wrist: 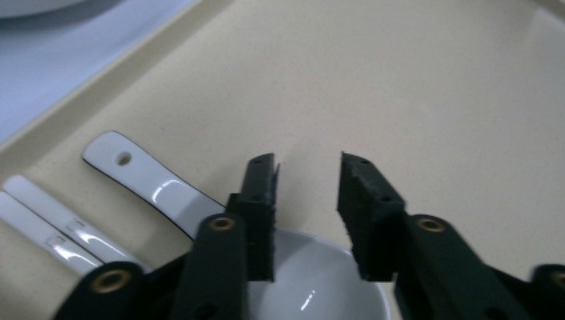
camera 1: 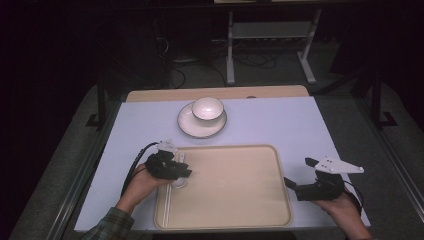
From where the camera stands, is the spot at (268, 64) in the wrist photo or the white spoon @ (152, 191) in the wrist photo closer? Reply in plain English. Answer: The white spoon @ (152, 191) in the wrist photo is closest.
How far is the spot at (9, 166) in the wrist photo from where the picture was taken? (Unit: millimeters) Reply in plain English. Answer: It's 112 millimetres away.
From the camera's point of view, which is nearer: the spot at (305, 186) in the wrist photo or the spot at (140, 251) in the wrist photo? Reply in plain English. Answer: It looks like the spot at (140, 251) in the wrist photo is nearer.
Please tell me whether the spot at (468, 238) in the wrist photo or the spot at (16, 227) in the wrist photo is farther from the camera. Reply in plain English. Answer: The spot at (468, 238) in the wrist photo is deeper.
